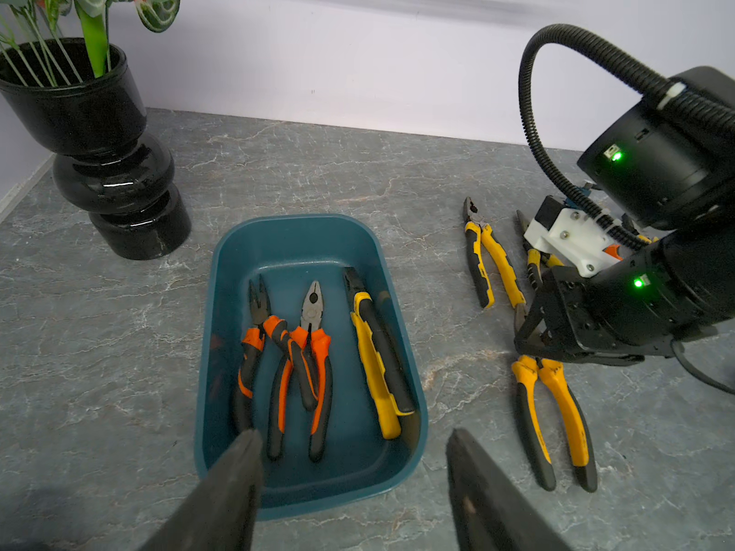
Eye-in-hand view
how much left or right till im lined up with the orange-black blunt-nosed pliers located at 312,337
Use millimetres. Number only. Count right as positive. Answer: -35
Depth to the orange-black blunt-nosed pliers located at 312,337, please. Use millimetres. Number only. Answer: 308
Quick check: fingertips to the dark teal plastic storage box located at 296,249, along the approach axis, how far? Use millimetres. Number only. Answer: 273
gripper has to go right for the dark teal plastic storage box? Answer: No.
